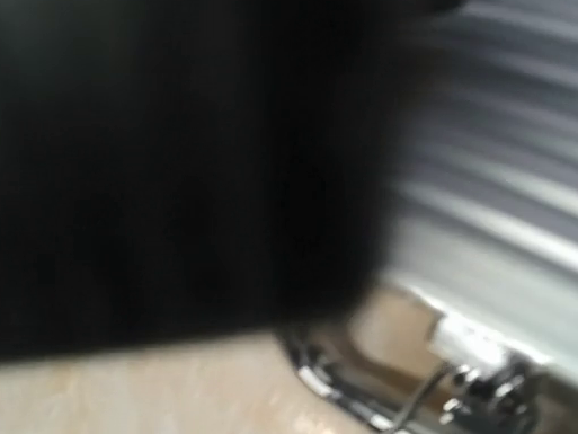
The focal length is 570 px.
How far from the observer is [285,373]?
0.145 metres

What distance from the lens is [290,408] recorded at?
14.3 cm

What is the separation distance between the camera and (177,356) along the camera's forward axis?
171mm

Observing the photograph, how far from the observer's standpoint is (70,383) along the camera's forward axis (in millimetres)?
206

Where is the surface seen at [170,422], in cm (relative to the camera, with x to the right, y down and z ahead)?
(-3.7, 6.3, 16.9)

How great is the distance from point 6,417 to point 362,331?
189 mm

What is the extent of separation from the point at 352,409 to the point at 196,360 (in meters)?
0.059

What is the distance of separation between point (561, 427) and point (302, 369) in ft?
0.199

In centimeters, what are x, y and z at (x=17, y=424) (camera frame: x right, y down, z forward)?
(-11.9, 9.0, 22.8)

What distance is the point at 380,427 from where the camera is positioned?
122 millimetres

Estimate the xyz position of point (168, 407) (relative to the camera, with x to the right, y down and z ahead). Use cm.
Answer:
(-3.7, 5.9, 17.0)

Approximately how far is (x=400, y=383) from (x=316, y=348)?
0.022m

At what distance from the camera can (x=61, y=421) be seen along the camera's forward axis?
20.7 cm

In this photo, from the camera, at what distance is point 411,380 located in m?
0.122

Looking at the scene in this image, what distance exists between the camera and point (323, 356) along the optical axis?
132mm

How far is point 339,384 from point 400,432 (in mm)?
18

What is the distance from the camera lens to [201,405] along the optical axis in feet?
0.532
